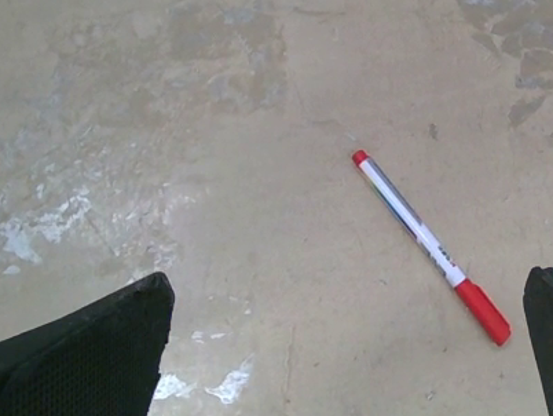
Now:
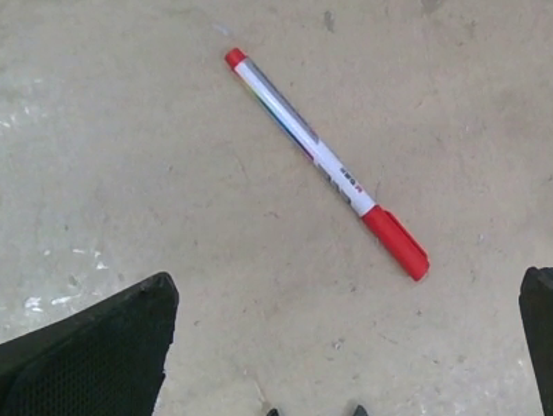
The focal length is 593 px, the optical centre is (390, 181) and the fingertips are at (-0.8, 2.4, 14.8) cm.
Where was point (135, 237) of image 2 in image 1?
[275, 291]
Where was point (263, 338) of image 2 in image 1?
[368, 383]
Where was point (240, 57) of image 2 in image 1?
[363, 156]
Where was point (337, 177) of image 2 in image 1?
[435, 253]
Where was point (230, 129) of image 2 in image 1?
[352, 212]
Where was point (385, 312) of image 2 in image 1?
[472, 372]
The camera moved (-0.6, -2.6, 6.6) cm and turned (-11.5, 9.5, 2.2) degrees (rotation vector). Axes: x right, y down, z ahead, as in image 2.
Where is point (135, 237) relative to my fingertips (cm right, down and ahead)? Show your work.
Match in image 1: (275, 291)
Lens distortion: small
Without the rotation = (275, 291) rotated by (11.5, -9.5, -2.2) degrees = (174, 179)
Shift in y = 179 - 237 = -58 px
Pixels from centre = 179 - 181 = -2 px
Depth = (focal length * move down - pixels from centre * move ahead) / shift = (593 * (-2.6) - (-2) * 6.6) / (-58) = (-1541.8 - (-13.2)) / (-58) = -1528.6 / (-58) = 26.4 cm
Right of the camera = (x - centre x) * depth / focal length = (135 - 390) * 26.4 / 593 = -11.4 cm
Down from the camera = (y - centre y) * depth / focal length = (237 - 181) * 26.4 / 593 = 2.5 cm
Offset = (right, down, depth) - fingertips = (-11.4, 2.5, 26.4) - (-0.8, 2.4, 14.8) = (-10.6, 0.1, 11.6) cm
Would the fingertips close on that exact spot? no
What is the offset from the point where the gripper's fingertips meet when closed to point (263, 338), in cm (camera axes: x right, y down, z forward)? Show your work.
Match in image 1: (368, 383)
Lens distortion: small
Without the rotation = (368, 383) rotated by (11.5, -9.5, -2.2) degrees = (276, 262)
Shift in y = 262 - 338 = -76 px
Pixels from centre = 262 - 181 = 81 px
Depth = (focal length * move down - pixels from centre * move ahead) / shift = (593 * (-2.6) - 81 * 6.6) / (-76) = (-1541.8 - 534.6) / (-76) = -2076.4 / (-76) = 27.3 cm
Right of the camera = (x - centre x) * depth / focal length = (263 - 390) * 27.3 / 593 = -5.8 cm
Down from the camera = (y - centre y) * depth / focal length = (338 - 181) * 27.3 / 593 = 7.2 cm
Offset = (right, down, depth) - fingertips = (-5.8, 7.2, 27.3) - (-0.8, 2.4, 14.8) = (-5.0, 4.8, 12.5) cm
Would the fingertips close on that exact spot? no
